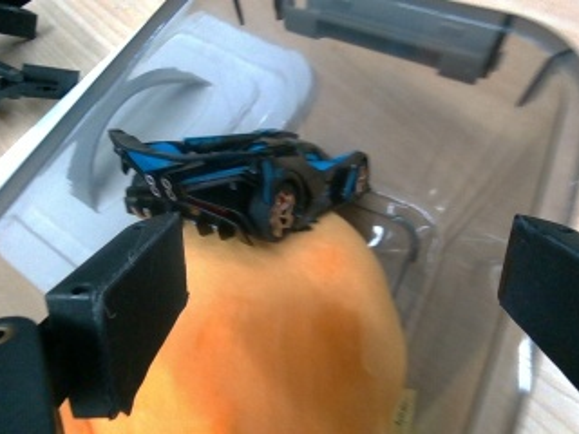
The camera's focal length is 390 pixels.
Is the spot at (469, 292) less than 300 mm from the camera? Format: JSON

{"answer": true}

Compute the depth of the spot at (509, 145) in camera coordinates. Measure in millimetres. A rough figure will do. Format: JSON

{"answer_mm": 258}

depth from camera for the spot at (473, 301)
Measure in millimetres. A rough figure will do. Format: JSON

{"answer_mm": 221}

is the camera less than 470 mm away from the spot at (400, 223)
Format: JSON

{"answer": true}

